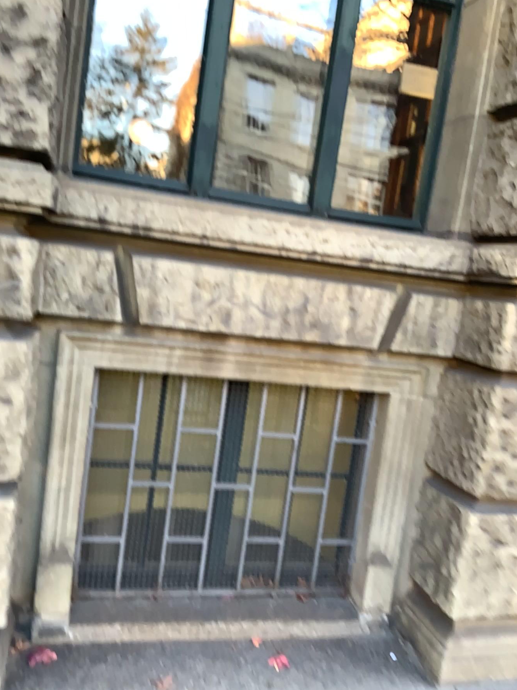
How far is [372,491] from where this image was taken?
2791 mm

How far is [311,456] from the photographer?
9.24 feet

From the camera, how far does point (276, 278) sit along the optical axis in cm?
242

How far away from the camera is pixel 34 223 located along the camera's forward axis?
2.15 meters

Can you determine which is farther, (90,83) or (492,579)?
(492,579)

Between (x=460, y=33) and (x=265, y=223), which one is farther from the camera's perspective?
(x=460, y=33)

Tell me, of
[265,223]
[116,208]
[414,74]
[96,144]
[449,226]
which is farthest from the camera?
[414,74]

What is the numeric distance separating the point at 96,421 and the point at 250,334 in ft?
2.40

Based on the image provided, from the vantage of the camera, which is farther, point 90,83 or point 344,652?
point 344,652

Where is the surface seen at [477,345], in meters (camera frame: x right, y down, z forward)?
(0.88, 0.00, 2.51)

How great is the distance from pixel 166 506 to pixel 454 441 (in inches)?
49.1

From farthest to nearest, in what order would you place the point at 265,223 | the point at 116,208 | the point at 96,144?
the point at 96,144 > the point at 265,223 > the point at 116,208

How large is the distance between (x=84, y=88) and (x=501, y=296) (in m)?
1.80

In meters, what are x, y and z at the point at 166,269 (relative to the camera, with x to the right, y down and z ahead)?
(-0.34, -0.28, 2.30)

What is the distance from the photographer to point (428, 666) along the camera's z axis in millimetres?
2604

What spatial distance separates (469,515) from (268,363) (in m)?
1.01

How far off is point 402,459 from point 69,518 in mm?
1410

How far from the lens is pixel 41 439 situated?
2317 mm

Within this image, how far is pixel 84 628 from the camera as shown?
97.0 inches

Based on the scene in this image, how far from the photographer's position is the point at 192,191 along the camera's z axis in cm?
256

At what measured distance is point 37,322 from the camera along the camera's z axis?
7.31 ft

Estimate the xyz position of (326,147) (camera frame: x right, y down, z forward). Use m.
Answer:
(0.30, -0.86, 2.73)

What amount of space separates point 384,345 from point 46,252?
1.36 metres
